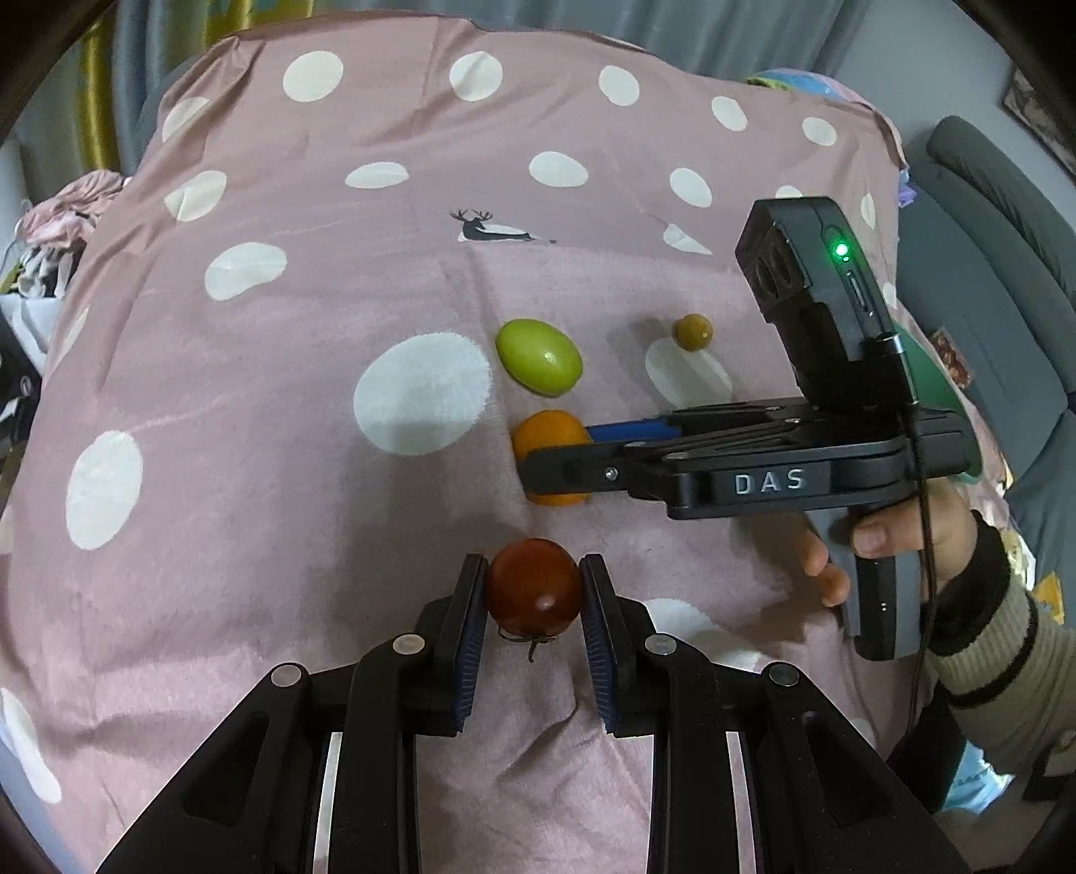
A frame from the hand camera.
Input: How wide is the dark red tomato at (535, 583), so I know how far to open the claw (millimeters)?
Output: 28
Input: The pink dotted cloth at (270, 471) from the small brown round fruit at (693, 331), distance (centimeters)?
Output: 28.0
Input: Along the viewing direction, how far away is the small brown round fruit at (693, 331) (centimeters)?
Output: 27.4
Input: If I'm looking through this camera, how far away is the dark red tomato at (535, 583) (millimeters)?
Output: 106
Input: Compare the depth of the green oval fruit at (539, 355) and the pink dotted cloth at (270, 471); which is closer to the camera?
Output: pink dotted cloth
